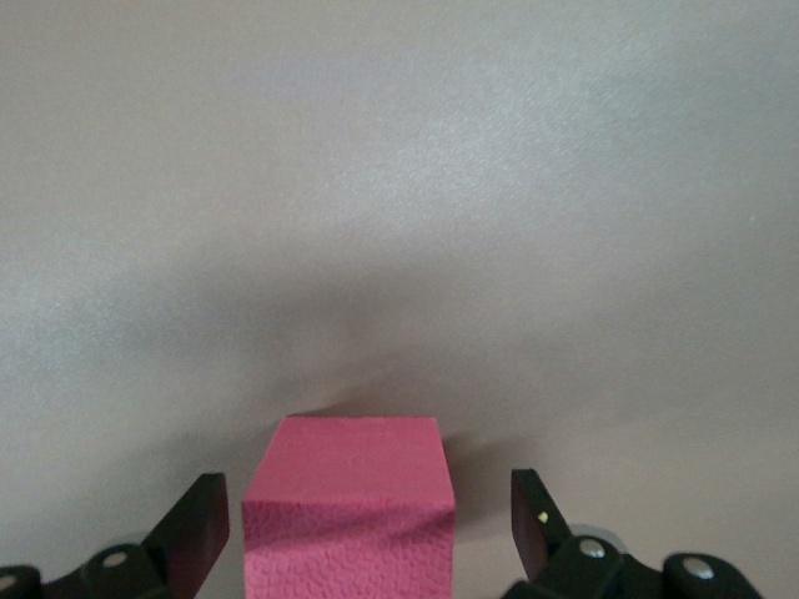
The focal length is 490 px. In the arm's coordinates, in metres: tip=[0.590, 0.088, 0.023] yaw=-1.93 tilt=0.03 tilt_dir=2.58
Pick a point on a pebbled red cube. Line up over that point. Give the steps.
Pebbled red cube: at (351, 501)
Spot straight below the gripper: (370, 477)
Gap right in the picture ≈ -0.003 m
Gap up in the picture ≈ 0.010 m, ignoring height (the point only appears below the landing spot because of the viewpoint)
Picture right, in the arm's axes = (cos(yaw), sin(yaw)) = (cos(-1.93), sin(-1.93)) = (-0.352, -0.936)
Picture up, in the arm's axes = (-sin(yaw), cos(yaw)) = (0.936, -0.352)
Move = gap right * picture right + gap up * picture up = -0.003 * (-0.352, -0.936) + 0.010 * (0.936, -0.352) = (0.010, -0.001) m
New position = tip + move = (0.590, 0.088) + (0.010, -0.001) = (0.600, 0.087) m
Length of the move = sqrt(0.010^2 + (-0.001)^2) = 0.010 m
Lined up to begin with (within 0.02 m)? 0.010 < 0.02, so yes
